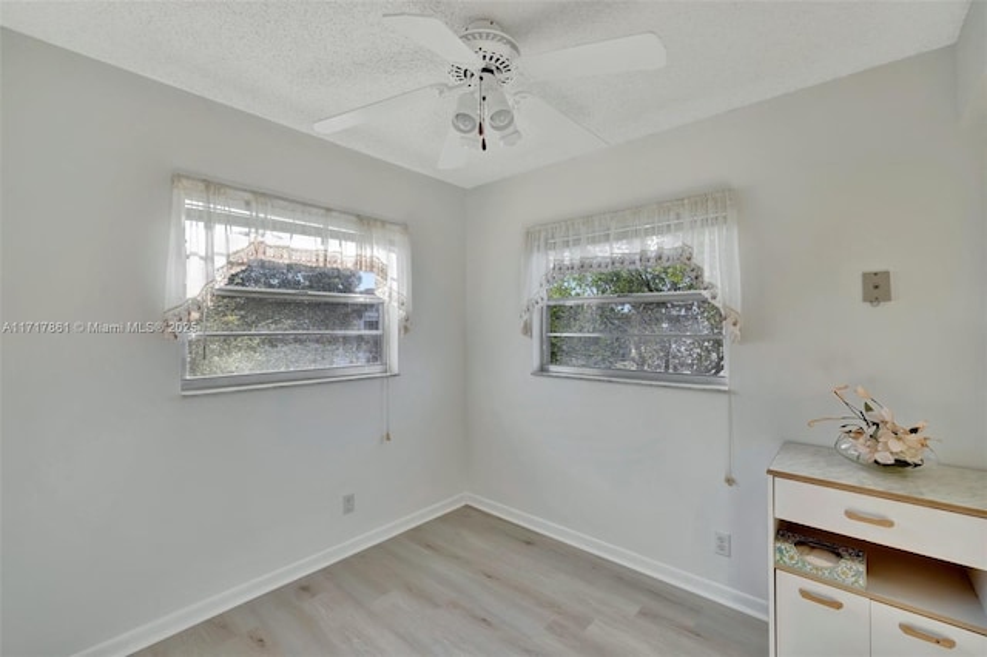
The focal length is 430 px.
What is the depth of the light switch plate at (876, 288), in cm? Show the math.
Edge pixels: (876, 270), (876, 305)
Real span: about 14.7 cm
Span in the image = 305 - 270 = 35 px
Depth = focal length * real span / span in the image = 430 * 14.7 / 35 = 180.6 cm
